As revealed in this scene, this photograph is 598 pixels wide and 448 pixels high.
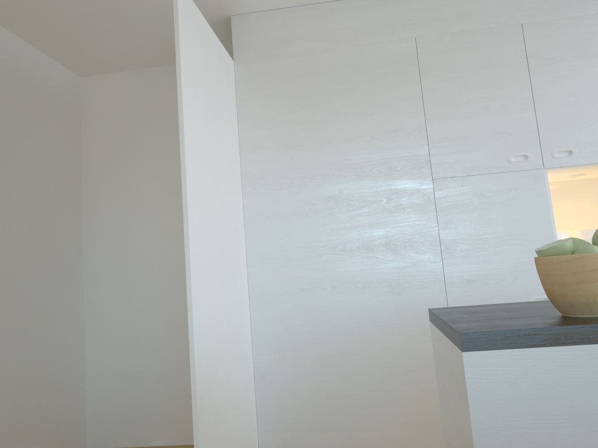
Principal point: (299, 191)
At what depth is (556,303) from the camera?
1205 millimetres

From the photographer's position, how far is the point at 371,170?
2.97 m

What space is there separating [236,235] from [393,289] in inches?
36.1

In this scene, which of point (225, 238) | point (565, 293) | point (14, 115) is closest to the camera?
point (565, 293)

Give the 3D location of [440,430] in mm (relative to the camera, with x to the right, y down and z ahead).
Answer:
(745, 1266, 2730)

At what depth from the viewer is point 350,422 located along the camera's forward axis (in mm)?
2795

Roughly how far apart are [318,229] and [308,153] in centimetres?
45

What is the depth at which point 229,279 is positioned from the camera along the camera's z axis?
2.59 meters

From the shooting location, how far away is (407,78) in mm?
3014

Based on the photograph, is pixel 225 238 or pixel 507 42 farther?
pixel 507 42

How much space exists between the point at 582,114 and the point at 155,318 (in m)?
3.00

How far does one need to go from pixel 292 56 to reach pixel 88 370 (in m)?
2.59

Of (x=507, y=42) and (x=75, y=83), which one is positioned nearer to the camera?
(x=507, y=42)

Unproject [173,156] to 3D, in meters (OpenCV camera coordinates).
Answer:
(-0.92, -0.26, 3.79)

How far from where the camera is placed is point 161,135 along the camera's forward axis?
12.5ft

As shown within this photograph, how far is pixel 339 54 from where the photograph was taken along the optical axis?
309cm

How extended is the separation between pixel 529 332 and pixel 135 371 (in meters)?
3.16

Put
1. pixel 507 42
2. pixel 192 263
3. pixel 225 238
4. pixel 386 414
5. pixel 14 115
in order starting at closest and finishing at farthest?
pixel 192 263 < pixel 225 238 < pixel 386 414 < pixel 507 42 < pixel 14 115

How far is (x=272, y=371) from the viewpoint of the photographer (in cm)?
289

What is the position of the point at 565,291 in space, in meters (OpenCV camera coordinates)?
(0.60, 0.23, 1.17)

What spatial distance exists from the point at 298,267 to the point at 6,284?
1.67 m

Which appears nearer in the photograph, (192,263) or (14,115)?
(192,263)

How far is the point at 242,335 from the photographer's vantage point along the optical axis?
273 centimetres
